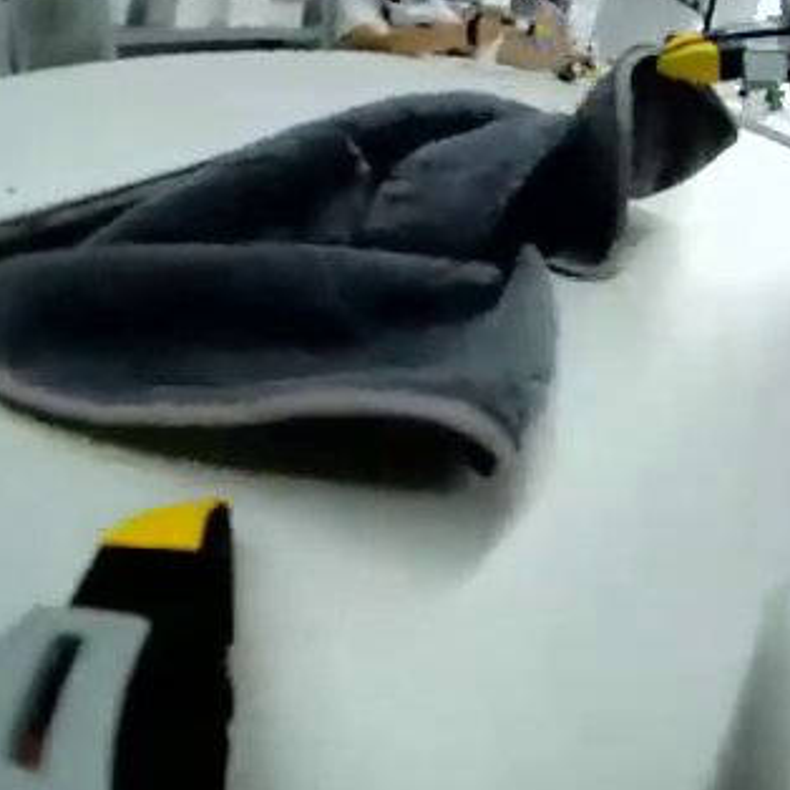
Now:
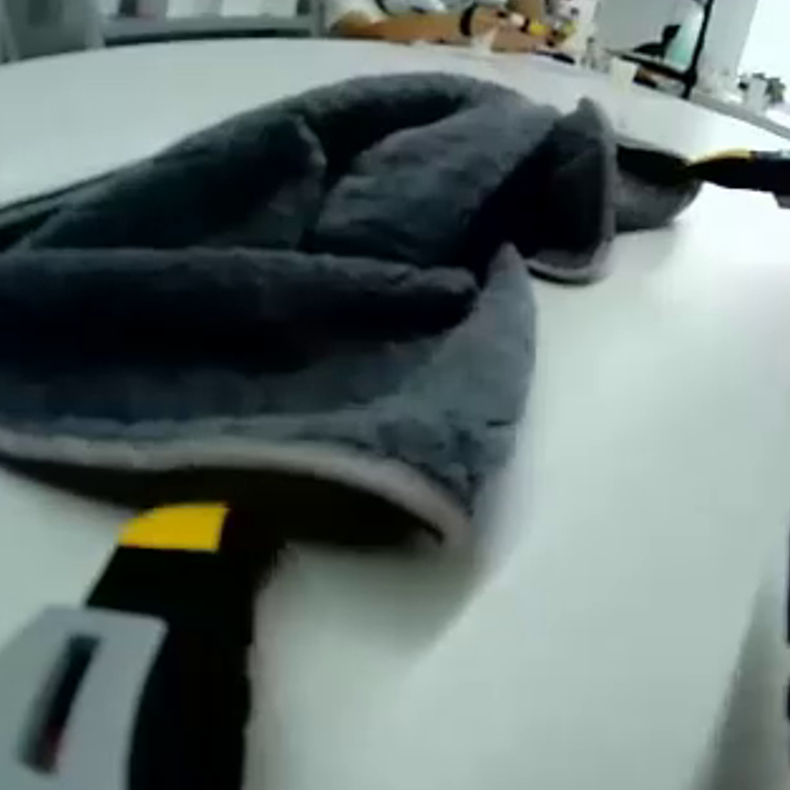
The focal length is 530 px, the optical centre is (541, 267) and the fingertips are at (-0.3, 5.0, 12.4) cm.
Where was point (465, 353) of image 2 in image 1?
[496, 335]
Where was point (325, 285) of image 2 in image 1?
[374, 276]
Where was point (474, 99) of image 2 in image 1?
[498, 114]
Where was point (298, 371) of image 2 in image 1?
[351, 347]
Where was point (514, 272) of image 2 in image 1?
[536, 269]
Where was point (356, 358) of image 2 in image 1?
[401, 337]
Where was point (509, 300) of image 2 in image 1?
[532, 291]
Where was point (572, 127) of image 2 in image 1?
[589, 136]
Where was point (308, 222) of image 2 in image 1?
[356, 222]
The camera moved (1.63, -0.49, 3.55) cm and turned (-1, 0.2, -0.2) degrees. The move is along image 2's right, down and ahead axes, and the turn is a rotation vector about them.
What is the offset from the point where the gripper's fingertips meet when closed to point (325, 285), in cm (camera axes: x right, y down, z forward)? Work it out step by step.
Match in image 1: (374, 276)
Lens distortion: too large to triangulate
Depth by eye ≈ 17.2 cm
Right of the camera ≈ -7.4 cm
Down from the camera ≈ 0.6 cm
Offset = (right, down, depth) - fingertips = (-7.4, 0.6, 17.2) - (-0.3, 5.0, 12.4) = (-7.1, -4.4, 4.8) cm
Between the fingers? no
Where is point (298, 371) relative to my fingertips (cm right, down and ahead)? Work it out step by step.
Match in image 1: (351, 347)
Lens distortion: too large to triangulate
Depth by eye ≈ 16.2 cm
Right of the camera ≈ -8.2 cm
Down from the camera ≈ 3.5 cm
Offset = (right, down, depth) - fingertips = (-8.2, 3.5, 16.2) - (-0.3, 5.0, 12.4) = (-7.9, -1.5, 3.8) cm
Between the fingers? no
